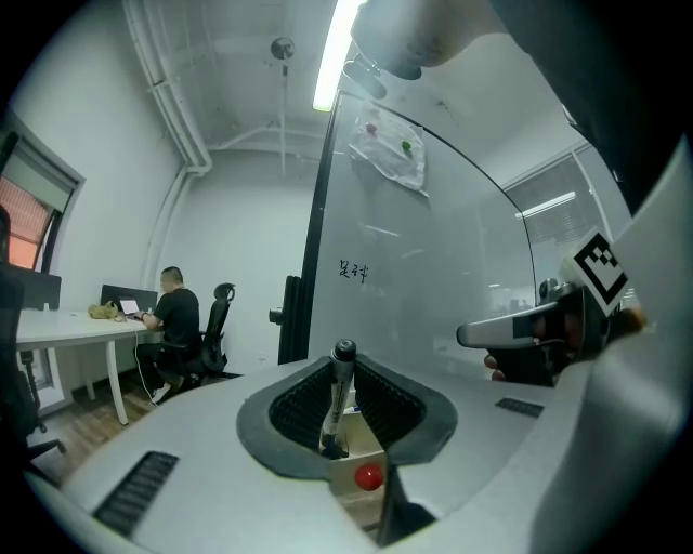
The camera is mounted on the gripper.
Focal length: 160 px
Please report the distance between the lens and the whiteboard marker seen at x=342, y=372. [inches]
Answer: Around 4 in.
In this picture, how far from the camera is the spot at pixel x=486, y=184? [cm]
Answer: It's about 50 cm away.
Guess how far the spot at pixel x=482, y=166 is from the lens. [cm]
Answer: Roughly 149 cm from the viewpoint.
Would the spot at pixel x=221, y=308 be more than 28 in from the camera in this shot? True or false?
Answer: true
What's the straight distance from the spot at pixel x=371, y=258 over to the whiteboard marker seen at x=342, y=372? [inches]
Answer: Estimated: 8 in.
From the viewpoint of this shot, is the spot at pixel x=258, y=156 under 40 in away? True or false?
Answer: false
